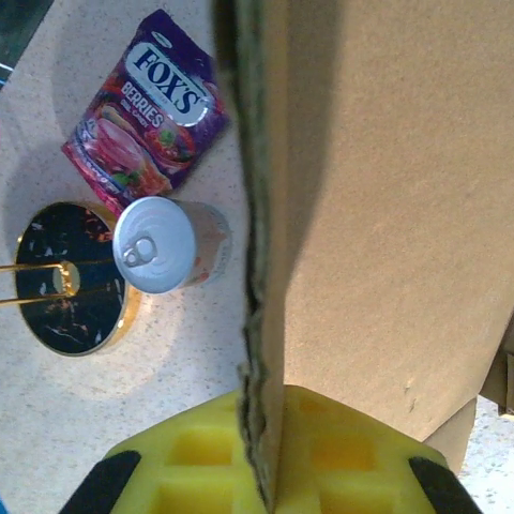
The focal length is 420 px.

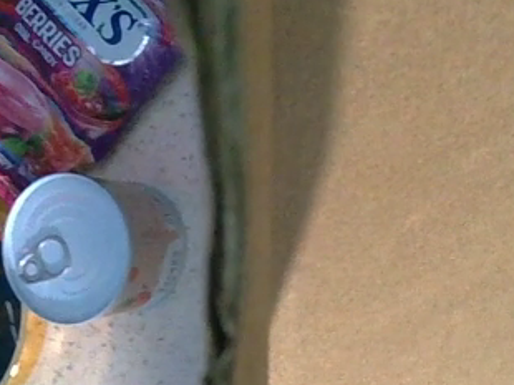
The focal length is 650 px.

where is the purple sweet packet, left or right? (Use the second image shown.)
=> Left
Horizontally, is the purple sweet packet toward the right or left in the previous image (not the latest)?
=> Left
